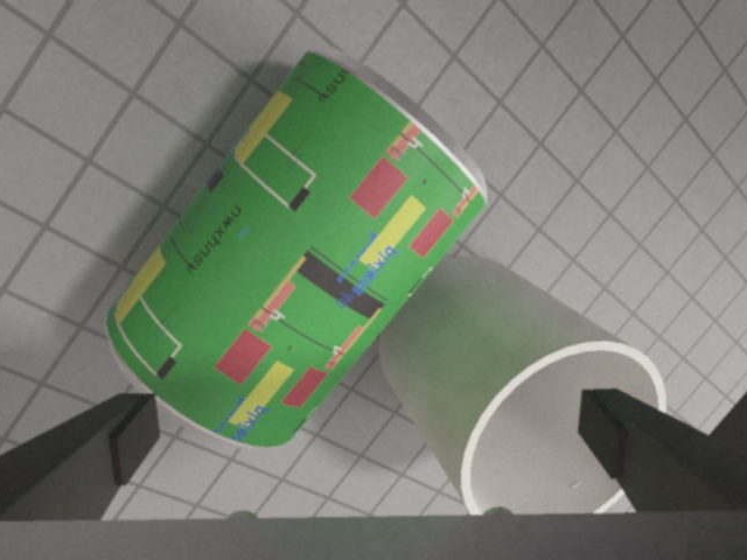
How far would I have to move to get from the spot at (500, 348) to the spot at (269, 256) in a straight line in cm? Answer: 8.1
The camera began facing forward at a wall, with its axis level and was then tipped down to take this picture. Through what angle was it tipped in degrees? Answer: 63
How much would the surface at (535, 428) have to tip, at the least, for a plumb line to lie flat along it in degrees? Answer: 0
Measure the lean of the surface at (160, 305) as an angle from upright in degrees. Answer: 37
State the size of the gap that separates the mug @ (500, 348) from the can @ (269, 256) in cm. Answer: 2.2
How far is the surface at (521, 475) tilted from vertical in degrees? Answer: 0
